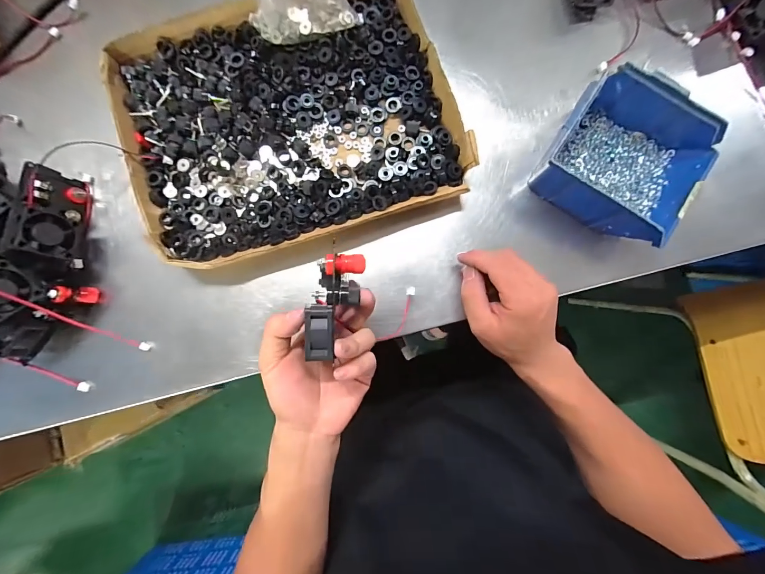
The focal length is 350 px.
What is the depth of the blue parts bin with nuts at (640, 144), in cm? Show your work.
Opposite edges: (676, 83), (589, 228)
Actual size: about 16.8 cm
Size in pixels = sqrt((676 - 589)^2 + (228 - 83)^2) = 169 px
Depth = focal length * actual size / size in pixels = 350 * 16.8 / 169 = 34.8 cm
